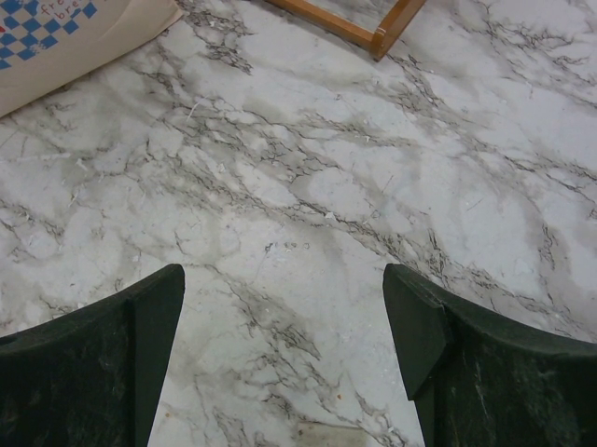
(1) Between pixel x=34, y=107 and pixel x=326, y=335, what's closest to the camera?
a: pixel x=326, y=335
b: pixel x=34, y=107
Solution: a: pixel x=326, y=335
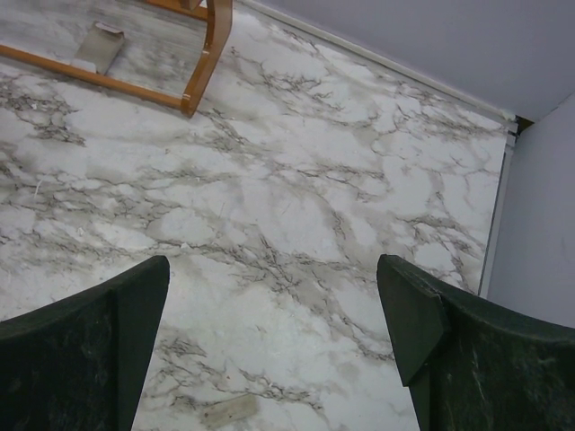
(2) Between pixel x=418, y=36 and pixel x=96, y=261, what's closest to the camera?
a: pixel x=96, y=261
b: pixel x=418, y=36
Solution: a: pixel x=96, y=261
